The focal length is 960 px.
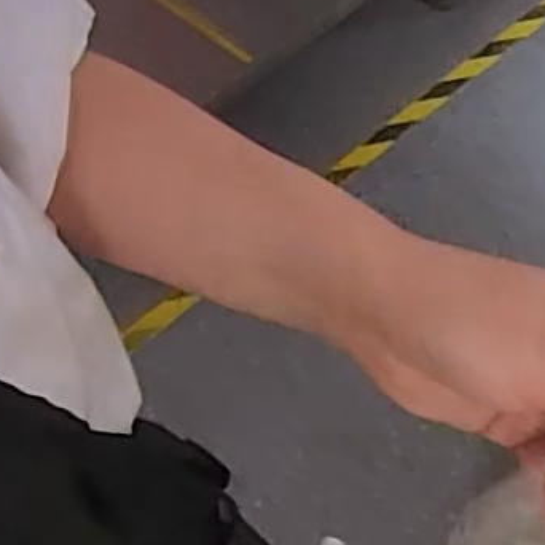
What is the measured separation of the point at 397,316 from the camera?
1.091 ft

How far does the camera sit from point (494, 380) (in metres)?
0.32

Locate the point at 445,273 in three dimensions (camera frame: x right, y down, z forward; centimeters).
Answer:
(6.1, 0.0, 33.7)

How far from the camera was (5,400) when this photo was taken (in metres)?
0.32

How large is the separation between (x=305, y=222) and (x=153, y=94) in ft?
0.34

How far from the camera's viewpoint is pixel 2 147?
0.35 metres

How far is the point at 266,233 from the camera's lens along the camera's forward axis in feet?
1.21

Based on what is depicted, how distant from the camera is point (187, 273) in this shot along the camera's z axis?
1.342ft

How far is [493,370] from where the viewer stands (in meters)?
0.32

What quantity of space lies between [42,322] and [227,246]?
0.08m

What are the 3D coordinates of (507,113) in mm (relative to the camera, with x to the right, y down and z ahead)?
(511, -345, 2052)

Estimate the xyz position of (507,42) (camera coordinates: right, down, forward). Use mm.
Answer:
(541, -529, 2153)

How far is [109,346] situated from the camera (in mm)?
416

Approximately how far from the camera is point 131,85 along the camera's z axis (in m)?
0.42
